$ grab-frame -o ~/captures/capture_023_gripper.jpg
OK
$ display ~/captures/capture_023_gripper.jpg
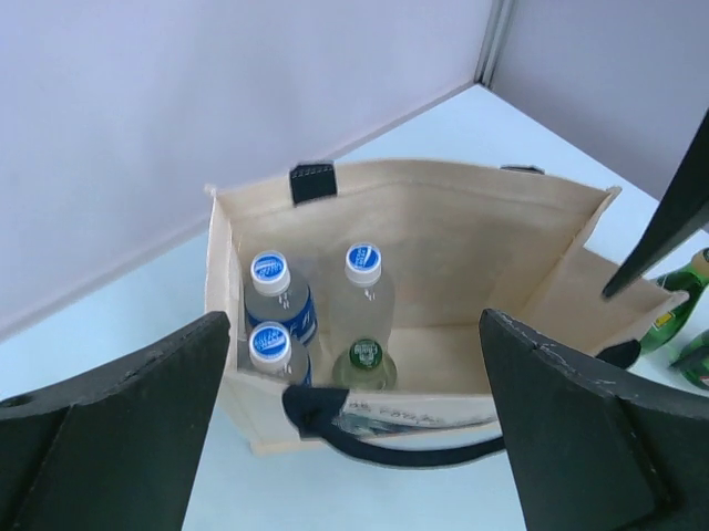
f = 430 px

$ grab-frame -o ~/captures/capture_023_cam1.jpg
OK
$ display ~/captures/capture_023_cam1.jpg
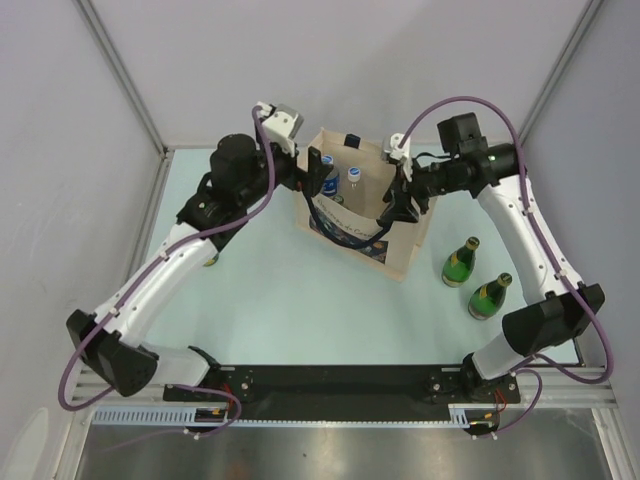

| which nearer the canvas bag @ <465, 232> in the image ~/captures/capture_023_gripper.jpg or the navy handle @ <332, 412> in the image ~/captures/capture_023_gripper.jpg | navy handle |
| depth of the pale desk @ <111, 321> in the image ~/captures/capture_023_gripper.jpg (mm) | 549 |
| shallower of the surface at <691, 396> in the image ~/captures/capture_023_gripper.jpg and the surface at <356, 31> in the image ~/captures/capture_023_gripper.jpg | surface at <691, 396> in the image ~/captures/capture_023_gripper.jpg |
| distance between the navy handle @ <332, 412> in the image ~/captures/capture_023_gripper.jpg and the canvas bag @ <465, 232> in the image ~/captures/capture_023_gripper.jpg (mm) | 231 |
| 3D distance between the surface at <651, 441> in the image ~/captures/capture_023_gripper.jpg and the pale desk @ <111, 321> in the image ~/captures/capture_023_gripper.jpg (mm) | 605 |
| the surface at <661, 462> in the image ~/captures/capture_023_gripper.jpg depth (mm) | 62 |
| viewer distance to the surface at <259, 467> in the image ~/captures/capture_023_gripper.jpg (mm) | 458 |
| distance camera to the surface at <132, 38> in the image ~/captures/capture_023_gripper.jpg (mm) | 424 |
